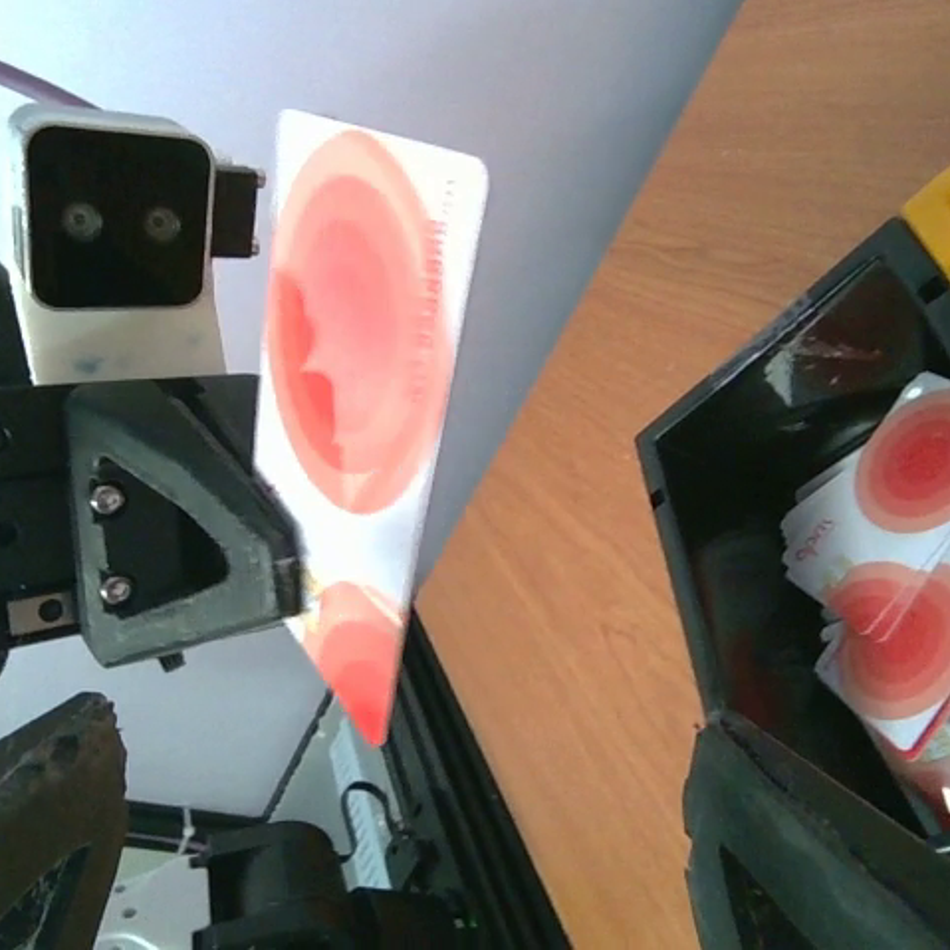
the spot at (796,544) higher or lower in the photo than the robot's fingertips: higher
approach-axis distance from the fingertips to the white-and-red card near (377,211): 3.4 cm
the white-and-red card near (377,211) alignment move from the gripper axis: 0.5 cm to the left; 5.6 cm up
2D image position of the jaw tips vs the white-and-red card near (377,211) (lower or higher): lower
